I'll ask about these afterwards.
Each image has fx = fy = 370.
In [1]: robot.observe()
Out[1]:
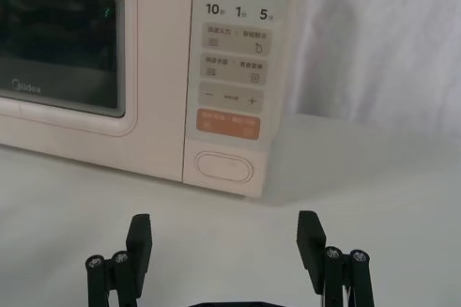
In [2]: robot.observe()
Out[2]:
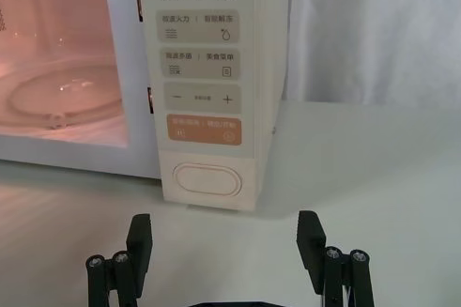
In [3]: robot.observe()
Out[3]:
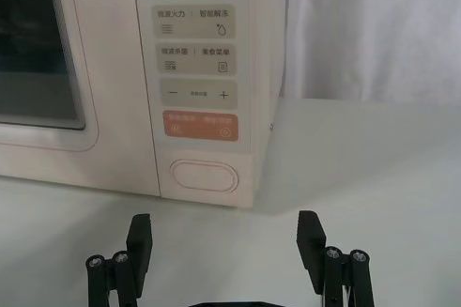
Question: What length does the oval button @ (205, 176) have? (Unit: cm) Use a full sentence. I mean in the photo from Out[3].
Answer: The object referred to as the oval button @ (205, 176) is roughly 5.6 centimeters long.

